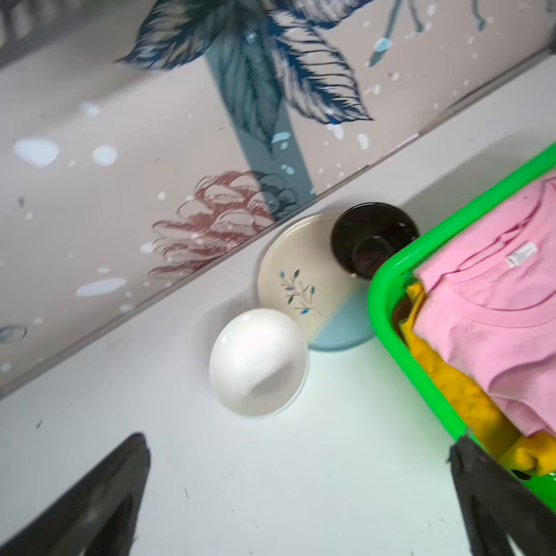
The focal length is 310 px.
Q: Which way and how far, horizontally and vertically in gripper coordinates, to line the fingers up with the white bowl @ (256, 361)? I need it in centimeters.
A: 6.0 centimeters left, 18.7 centimeters down
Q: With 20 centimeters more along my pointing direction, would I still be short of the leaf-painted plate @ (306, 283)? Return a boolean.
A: true
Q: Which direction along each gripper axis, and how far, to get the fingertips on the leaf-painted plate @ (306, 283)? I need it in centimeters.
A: 0.5 centimeters right, 12.8 centimeters down, 33.3 centimeters forward
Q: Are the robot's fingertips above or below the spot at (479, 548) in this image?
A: above
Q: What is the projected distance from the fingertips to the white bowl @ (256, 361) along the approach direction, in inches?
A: 9.7 inches
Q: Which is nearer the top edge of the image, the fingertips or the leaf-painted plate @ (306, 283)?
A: the leaf-painted plate @ (306, 283)
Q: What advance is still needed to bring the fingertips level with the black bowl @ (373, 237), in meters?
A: 0.348 meters
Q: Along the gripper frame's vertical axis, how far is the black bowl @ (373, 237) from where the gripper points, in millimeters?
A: 68 millimeters down
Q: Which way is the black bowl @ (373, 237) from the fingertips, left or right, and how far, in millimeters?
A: 98 millimeters right
